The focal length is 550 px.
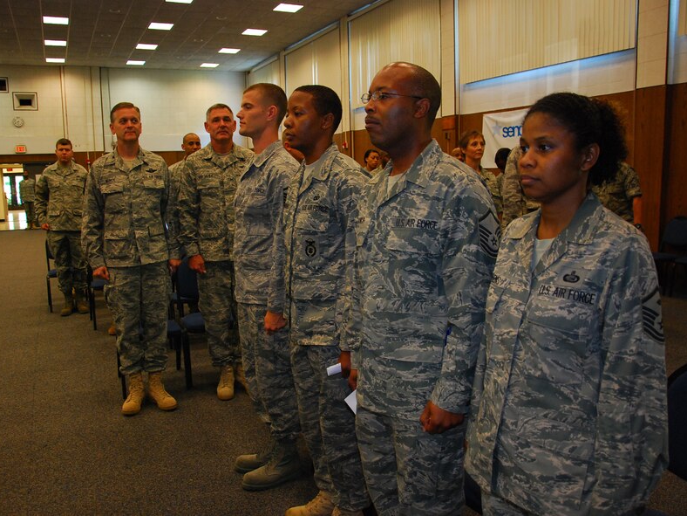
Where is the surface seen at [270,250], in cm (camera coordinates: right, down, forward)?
(-37, -4, 274)

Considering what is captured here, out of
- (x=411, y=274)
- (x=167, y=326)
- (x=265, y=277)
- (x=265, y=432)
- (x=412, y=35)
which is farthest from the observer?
(x=412, y=35)

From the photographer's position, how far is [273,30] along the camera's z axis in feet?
47.1

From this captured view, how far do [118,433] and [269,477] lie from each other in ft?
3.98

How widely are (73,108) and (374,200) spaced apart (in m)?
19.4

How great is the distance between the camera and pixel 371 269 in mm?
1738

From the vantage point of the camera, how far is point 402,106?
171cm

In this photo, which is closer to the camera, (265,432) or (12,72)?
(265,432)

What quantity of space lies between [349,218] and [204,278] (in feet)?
6.42

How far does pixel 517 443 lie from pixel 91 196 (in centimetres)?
318

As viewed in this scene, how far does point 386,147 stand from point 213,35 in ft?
47.1

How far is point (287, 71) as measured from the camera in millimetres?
16754

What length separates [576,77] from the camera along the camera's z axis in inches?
317

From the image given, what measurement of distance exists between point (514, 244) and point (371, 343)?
56 cm

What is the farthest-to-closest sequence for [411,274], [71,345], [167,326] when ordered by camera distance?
[71,345] → [167,326] → [411,274]

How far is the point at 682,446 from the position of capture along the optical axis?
163 cm

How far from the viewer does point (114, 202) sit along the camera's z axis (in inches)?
140

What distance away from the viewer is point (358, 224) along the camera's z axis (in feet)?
6.22

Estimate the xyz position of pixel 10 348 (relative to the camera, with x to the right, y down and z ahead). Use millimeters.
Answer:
(-3181, 867, 5183)

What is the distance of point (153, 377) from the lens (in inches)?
147

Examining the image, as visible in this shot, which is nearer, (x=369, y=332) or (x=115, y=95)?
(x=369, y=332)

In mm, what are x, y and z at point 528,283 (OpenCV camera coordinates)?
(440, 60, 1309)

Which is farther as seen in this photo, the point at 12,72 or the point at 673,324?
the point at 12,72
